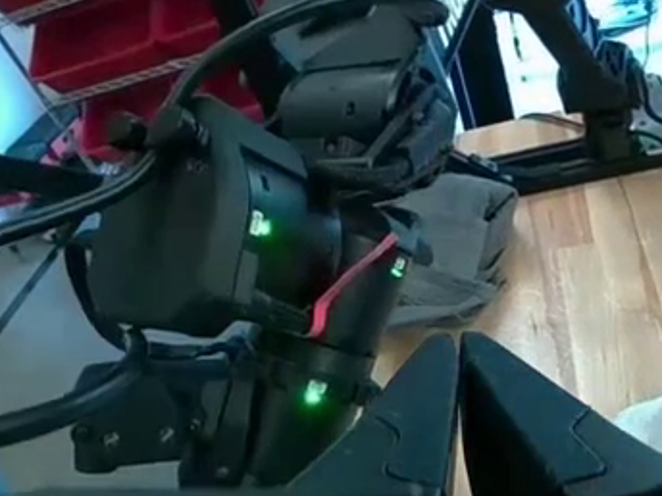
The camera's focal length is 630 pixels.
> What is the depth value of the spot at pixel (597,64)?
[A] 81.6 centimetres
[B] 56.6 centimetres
B
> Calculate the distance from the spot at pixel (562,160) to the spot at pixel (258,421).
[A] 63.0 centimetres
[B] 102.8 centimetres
A
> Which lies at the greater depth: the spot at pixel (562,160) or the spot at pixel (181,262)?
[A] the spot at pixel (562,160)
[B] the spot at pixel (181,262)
A
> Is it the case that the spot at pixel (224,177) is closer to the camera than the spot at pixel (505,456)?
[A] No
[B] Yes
A
